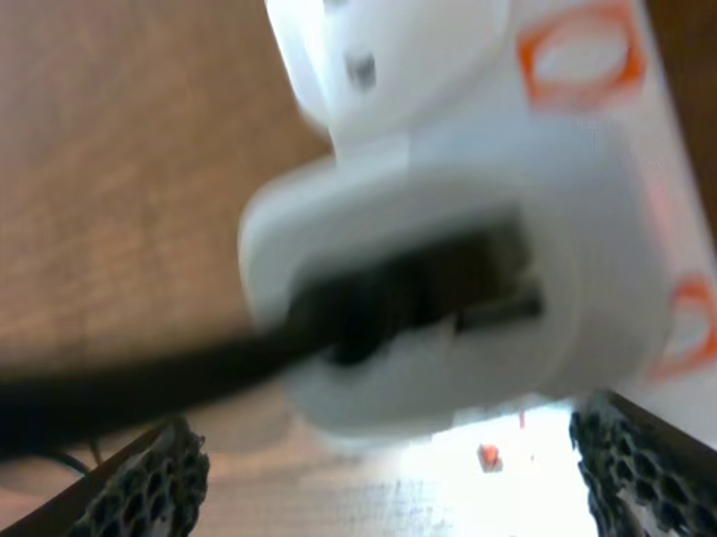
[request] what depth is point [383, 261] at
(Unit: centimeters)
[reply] 7.2 centimeters.
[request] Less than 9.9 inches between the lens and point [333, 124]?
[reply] Yes.
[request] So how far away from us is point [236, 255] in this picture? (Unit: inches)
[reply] 6.1 inches.
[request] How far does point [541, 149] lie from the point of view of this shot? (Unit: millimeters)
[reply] 67 millimeters.
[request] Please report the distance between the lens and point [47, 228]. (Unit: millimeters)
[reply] 187 millimeters.
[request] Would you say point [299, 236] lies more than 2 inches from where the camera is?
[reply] Yes.
